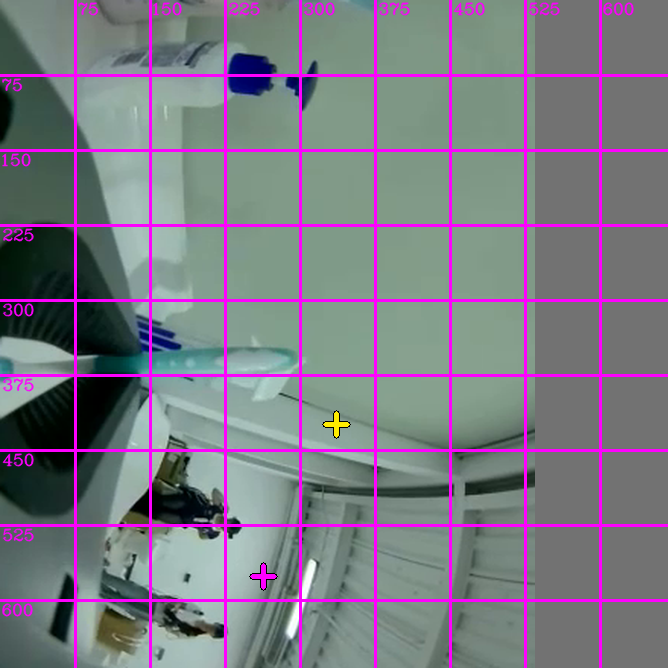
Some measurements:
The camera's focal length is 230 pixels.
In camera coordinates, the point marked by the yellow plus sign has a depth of 1.2 m.
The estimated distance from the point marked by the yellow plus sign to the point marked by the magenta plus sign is 3.9 m.
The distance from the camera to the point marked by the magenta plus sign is 2.7 m.
